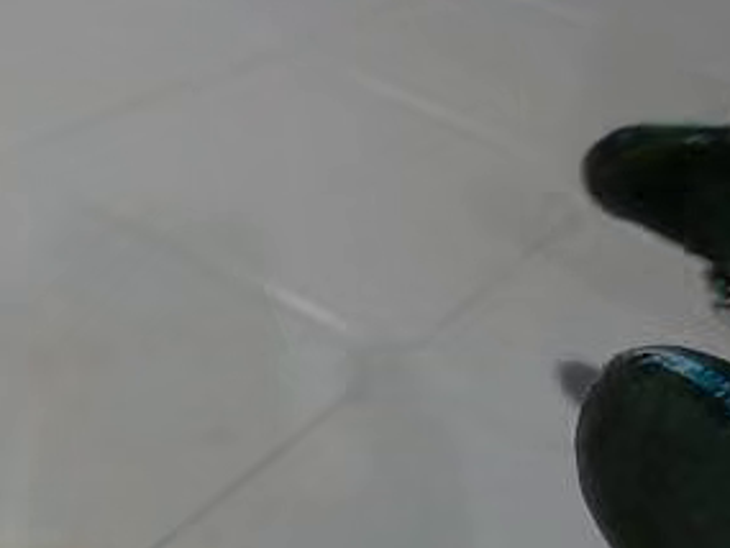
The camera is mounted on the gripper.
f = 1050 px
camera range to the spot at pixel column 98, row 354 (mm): 208
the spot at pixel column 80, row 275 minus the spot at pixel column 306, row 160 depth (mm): -60
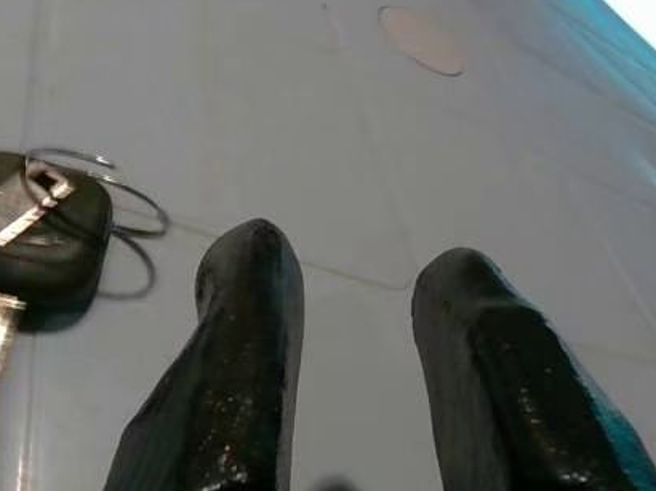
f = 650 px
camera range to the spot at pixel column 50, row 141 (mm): 162
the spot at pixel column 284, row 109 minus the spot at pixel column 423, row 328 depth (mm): 118
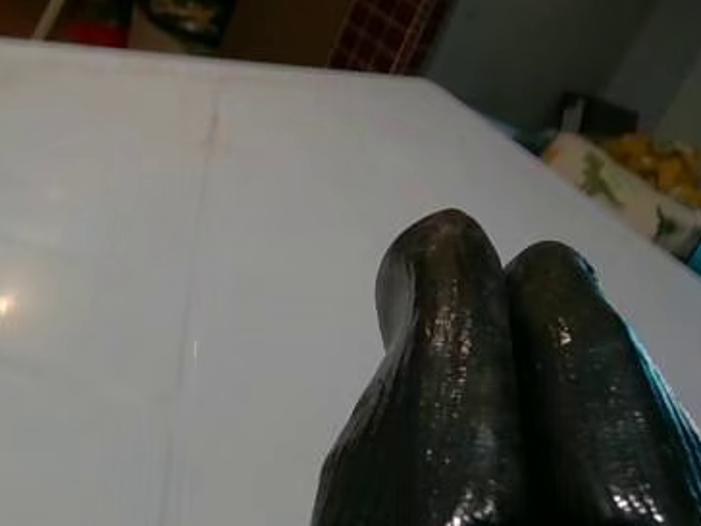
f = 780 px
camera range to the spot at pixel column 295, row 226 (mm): 417
